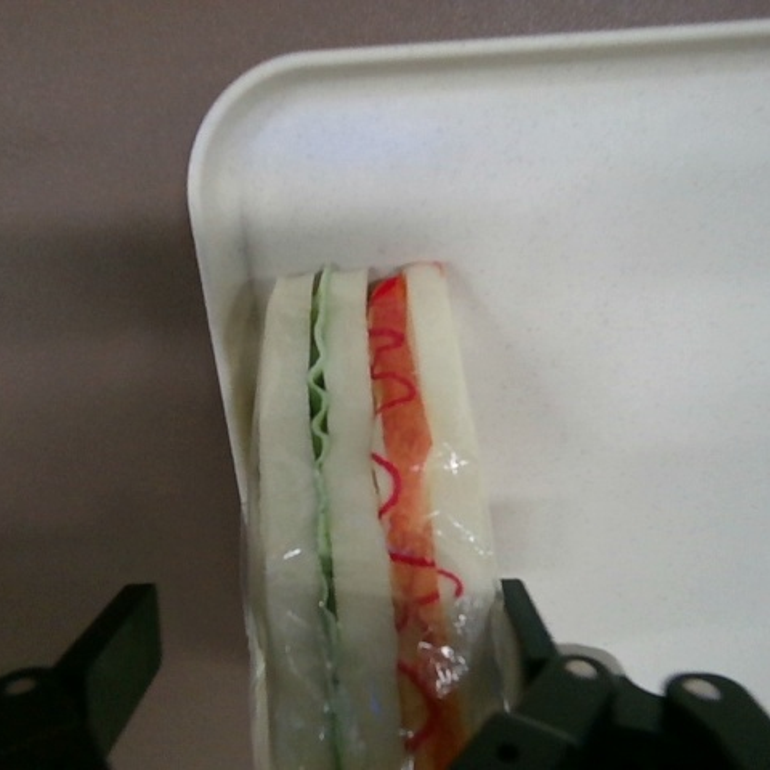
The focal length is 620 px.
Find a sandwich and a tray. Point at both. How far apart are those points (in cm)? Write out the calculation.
Sandwich: at (369, 530), depth ≈ 14.3 cm
Tray: at (658, 321), depth ≈ 18.6 cm
Offset across the image ≈ 9.9 cm
Depth offset = 18.6 − 14.3 = 4.3 cm
Straight-line distance = √(offset across the image² + depth offset²) = √(9.9² + 4.3²) = 10.8 cm
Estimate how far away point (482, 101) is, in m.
0.166
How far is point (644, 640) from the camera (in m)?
0.223
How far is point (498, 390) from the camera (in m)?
0.192
